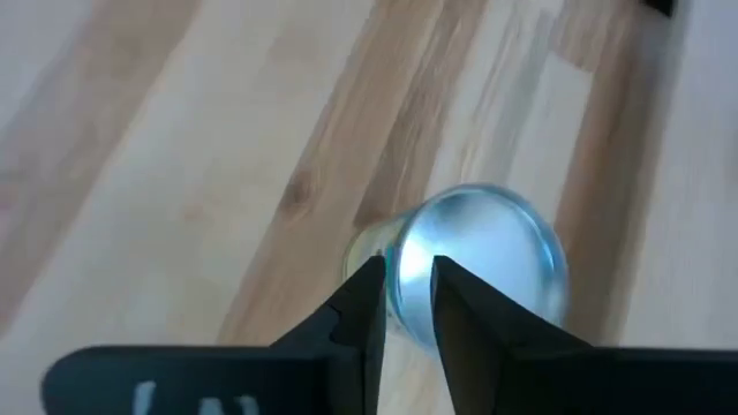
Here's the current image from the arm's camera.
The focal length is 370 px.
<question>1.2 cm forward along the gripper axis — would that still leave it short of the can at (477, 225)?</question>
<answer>yes</answer>
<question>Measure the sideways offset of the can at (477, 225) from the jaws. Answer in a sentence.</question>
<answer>For the fingers to line up with the can at (477, 225), the hand should shift 1.1 in right.</answer>
